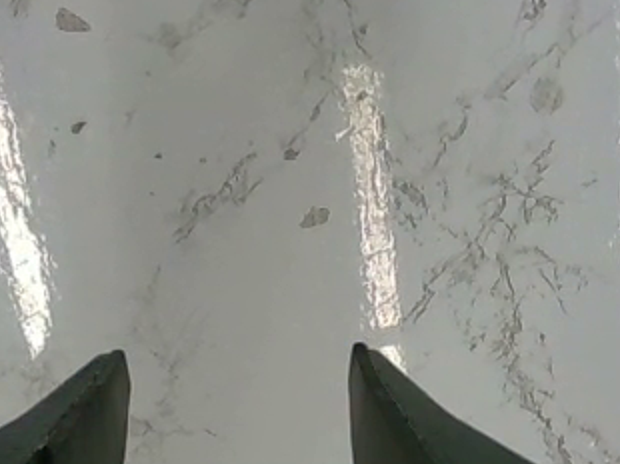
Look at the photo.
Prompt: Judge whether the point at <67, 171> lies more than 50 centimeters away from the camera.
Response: No

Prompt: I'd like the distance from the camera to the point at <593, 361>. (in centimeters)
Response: 32.0 centimeters

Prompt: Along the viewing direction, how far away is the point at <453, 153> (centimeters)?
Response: 28.6 centimeters

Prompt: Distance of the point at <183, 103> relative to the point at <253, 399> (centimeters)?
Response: 11.2 centimeters

